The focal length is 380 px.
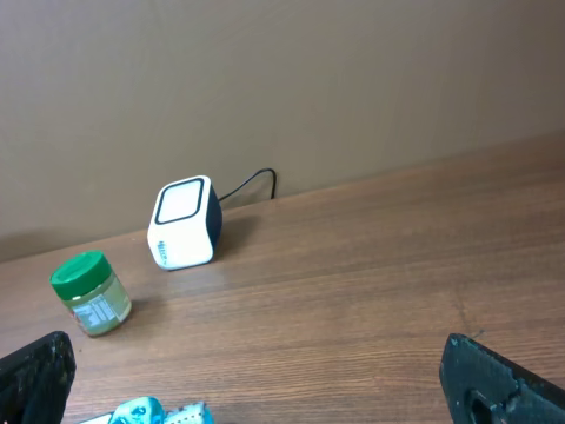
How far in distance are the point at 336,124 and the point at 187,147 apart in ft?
0.798

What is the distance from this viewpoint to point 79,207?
70.1 centimetres

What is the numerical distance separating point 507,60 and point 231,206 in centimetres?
46.1

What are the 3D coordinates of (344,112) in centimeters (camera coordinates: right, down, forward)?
(9.2, -14.9, 57.9)

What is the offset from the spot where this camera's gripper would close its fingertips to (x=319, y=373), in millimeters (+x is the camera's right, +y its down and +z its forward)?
(36, 98, 219)

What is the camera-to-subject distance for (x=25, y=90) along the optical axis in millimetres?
599

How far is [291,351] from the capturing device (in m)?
0.343

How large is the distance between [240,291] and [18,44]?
1.715ft

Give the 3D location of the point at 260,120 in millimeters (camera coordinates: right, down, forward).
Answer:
(-35, -142, 595)

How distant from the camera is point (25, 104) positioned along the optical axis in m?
0.612

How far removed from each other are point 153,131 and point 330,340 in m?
0.450

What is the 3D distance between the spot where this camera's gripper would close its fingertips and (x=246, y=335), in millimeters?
297

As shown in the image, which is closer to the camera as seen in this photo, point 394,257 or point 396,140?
point 394,257

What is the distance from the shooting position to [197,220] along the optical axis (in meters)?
0.505

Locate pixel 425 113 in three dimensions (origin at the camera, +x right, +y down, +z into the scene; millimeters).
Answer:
(208, -144, 571)

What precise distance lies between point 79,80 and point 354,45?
16.82 inches

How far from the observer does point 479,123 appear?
0.572 m

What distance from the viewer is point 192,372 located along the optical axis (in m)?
0.352

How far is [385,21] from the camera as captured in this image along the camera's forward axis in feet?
1.695

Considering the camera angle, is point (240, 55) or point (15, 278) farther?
point (15, 278)

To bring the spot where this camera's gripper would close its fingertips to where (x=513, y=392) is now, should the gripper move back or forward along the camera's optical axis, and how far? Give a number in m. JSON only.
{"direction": "back", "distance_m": 0.023}

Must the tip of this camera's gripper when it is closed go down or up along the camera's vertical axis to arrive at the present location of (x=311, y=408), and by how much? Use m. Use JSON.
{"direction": "down", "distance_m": 0.113}

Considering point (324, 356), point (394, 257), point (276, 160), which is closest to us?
point (324, 356)

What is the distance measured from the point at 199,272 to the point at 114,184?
28.4cm

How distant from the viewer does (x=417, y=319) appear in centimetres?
33.7

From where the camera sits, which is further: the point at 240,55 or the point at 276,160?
the point at 276,160

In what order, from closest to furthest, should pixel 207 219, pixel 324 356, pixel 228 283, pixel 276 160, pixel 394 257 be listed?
1. pixel 324 356
2. pixel 394 257
3. pixel 228 283
4. pixel 207 219
5. pixel 276 160
